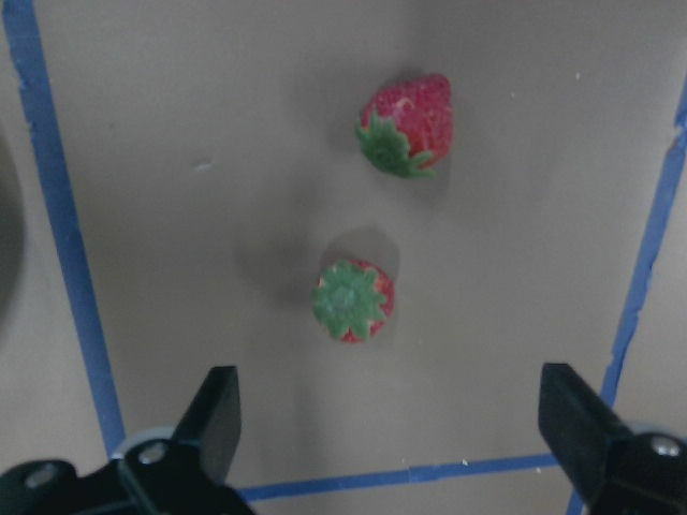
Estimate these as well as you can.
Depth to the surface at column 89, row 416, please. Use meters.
0.215 m.

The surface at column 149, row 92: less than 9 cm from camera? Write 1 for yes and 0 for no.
0

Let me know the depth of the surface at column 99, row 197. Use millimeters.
About 178 mm.

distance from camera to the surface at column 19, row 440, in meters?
About 0.215 m.

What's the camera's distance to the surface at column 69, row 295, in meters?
Roughly 0.191 m.

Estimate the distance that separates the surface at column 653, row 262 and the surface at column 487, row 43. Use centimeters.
About 12.6 cm.

